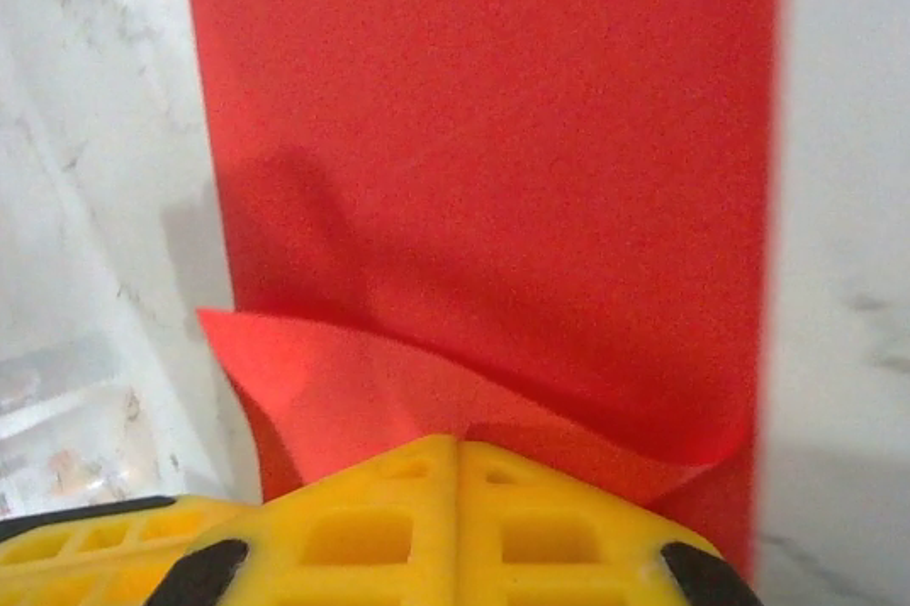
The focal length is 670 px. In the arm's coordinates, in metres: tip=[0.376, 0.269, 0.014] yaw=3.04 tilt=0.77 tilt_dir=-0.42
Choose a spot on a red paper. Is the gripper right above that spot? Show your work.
Red paper: at (483, 22)
Going straight down, the gripper lands at: (468, 467)
Offset right in the image ≈ 0.004 m
Offset up in the image ≈ 0.061 m
Image right, in the arm's axes = (cos(yaw), sin(yaw)) = (cos(3.04), sin(3.04)) = (-0.995, 0.101)
Image up, in the arm's axes = (-sin(yaw), cos(yaw)) = (-0.101, -0.995)
Move = offset right * image right + offset up * image up = 0.004 * (-0.995, 0.101) + 0.061 * (-0.101, -0.995) = (-0.010, -0.060) m
Target = tip + move = (0.376, 0.269) + (-0.010, -0.060) = (0.366, 0.209) m
Length of the move = sqrt((-0.010)^2 + (-0.060)^2) = 0.061 m
Lined up (within 0.02 m)? 0.061 >= 0.02, so no
